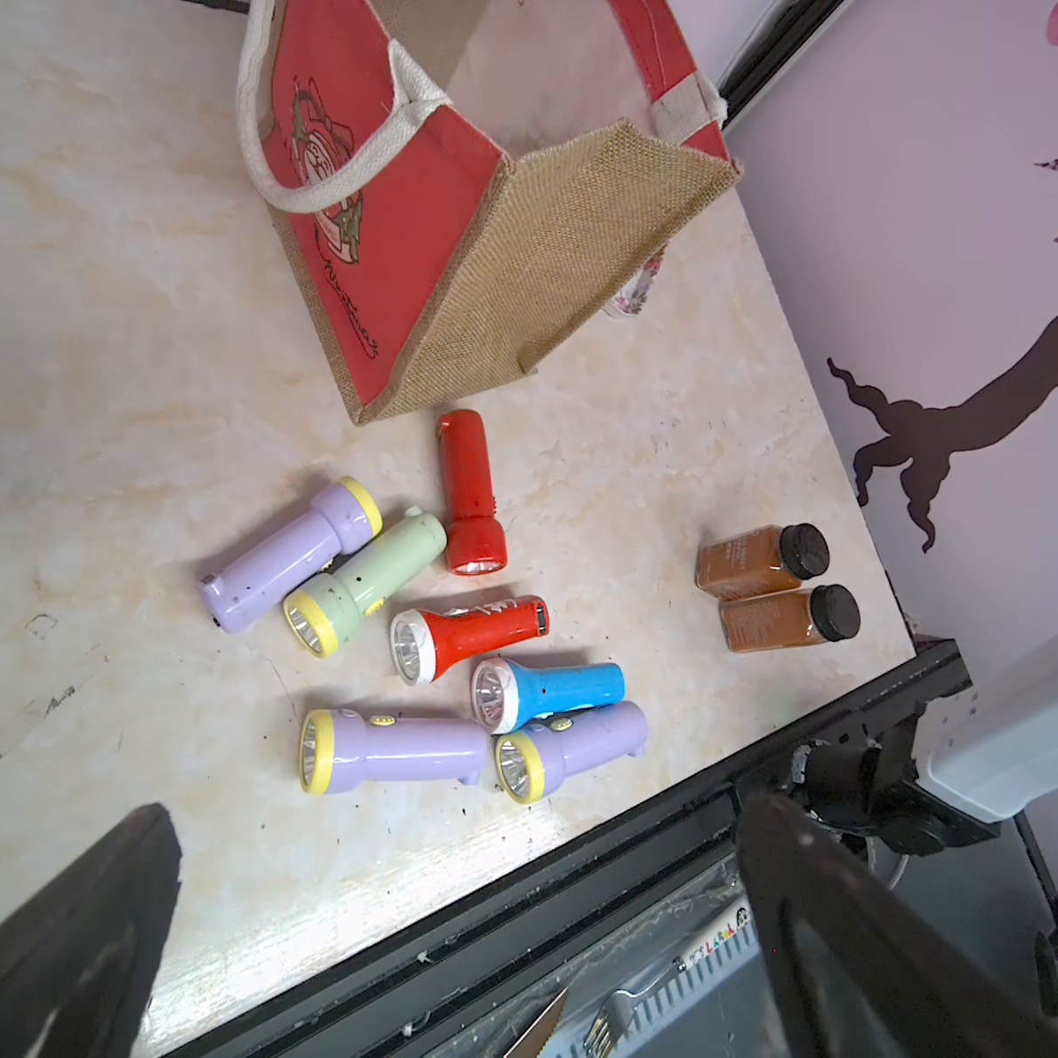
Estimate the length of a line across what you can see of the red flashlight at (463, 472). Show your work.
Physical size ≈ 12.2 cm
Endpoints: (453, 412), (480, 574)
Size in the image = √((480 - 453)² + (574 - 412)²) = 164 px
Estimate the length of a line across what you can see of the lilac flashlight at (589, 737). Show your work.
Physical size ≈ 12.3 cm
Endpoints: (498, 777), (644, 715)
Size in the image = √((644 - 498)² + (777 - 715)²) = 159 px
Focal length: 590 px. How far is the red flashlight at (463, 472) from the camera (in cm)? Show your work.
Depth = focal length · physical size / size in the image = 590 · 12.2 / 164 = 43.9 cm
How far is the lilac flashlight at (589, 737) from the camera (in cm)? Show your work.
Depth = focal length · physical size / size in the image = 590 · 12.3 / 159 = 45.6 cm
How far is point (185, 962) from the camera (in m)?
0.329
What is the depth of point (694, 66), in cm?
36.9
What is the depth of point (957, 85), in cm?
66.0
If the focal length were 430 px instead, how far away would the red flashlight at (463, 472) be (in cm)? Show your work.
Depth = focal length · physical size / size in the image = 430 · 12.2 / 164 = 32.0 cm
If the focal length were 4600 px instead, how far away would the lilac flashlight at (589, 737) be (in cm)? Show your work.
Depth = focal length · physical size / size in the image = 4600 · 12.3 / 159 = 355.8 cm
